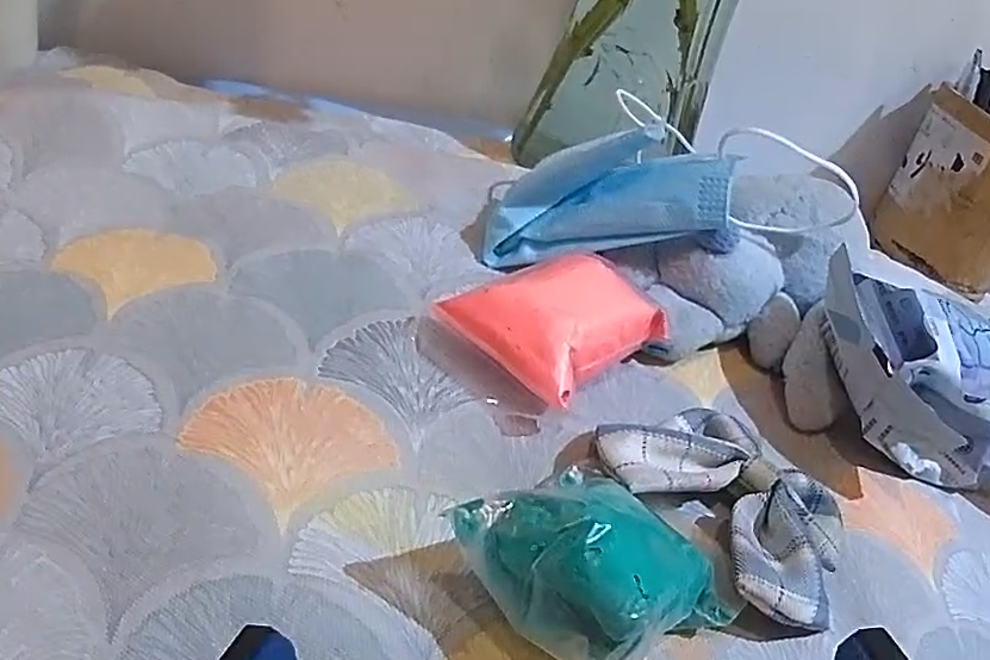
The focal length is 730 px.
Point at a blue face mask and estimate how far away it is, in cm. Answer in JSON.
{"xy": [604, 205], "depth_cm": 24.9}
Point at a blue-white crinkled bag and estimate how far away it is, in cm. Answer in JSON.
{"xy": [936, 388], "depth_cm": 21.8}
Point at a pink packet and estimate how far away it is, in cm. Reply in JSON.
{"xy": [546, 327], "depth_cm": 20.8}
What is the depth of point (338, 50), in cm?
35.1
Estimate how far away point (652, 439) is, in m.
0.19
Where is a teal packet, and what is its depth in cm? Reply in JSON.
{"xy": [589, 579], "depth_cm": 13.1}
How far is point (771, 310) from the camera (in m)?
0.26
